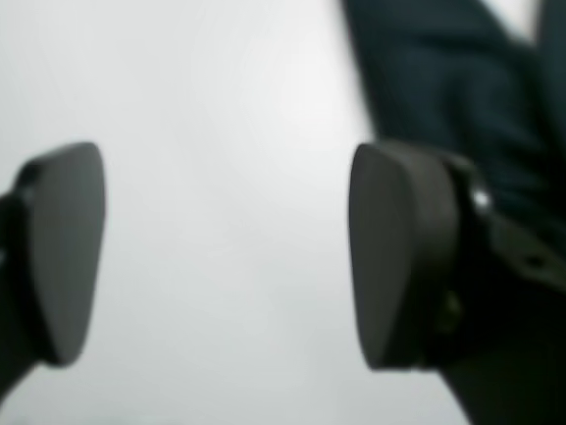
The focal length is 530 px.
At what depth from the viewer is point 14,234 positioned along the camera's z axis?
0.08 m

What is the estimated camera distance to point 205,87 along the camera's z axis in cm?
24.9

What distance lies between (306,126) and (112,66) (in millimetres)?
96

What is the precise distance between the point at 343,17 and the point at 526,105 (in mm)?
98

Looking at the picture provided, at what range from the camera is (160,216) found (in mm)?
231

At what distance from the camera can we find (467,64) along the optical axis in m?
0.27

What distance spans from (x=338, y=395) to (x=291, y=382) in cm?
2.0

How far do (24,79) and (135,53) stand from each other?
0.05 metres

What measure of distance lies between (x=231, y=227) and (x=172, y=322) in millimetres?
48

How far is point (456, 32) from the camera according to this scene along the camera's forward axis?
0.27m

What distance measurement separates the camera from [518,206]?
0.835 feet

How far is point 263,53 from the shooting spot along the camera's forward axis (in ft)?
0.85

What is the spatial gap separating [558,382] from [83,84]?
0.747ft

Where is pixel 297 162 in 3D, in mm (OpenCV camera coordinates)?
(6, -23, 247)

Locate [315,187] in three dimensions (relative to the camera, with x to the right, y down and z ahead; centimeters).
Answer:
(1.4, -1.1, 24.5)

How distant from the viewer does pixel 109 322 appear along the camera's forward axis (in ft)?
0.71

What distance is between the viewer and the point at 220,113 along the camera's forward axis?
24.7cm

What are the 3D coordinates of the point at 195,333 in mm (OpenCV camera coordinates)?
(-37, 51, 222)
